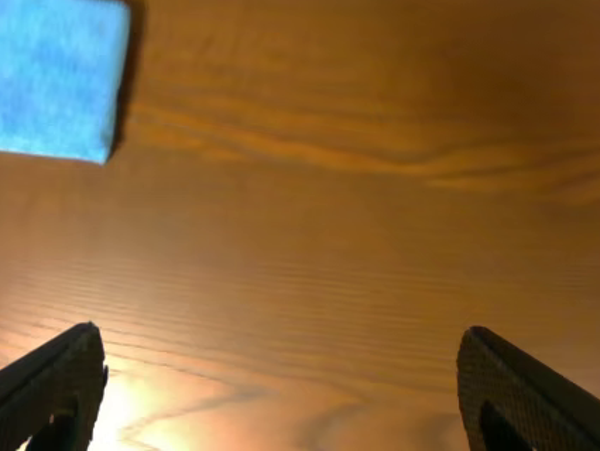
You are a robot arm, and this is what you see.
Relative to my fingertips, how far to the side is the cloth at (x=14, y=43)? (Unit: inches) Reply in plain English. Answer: About 7.7 in left.
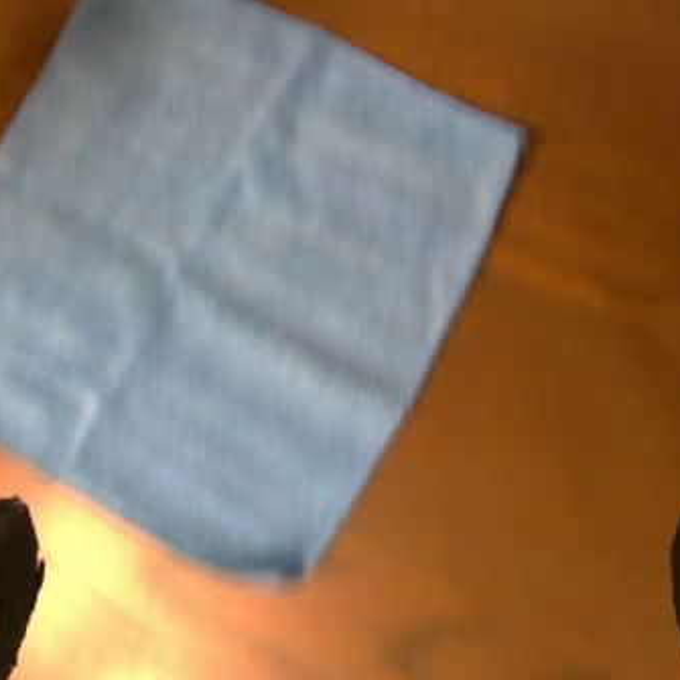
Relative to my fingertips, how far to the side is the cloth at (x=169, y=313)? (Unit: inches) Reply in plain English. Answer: About 4.1 in left.
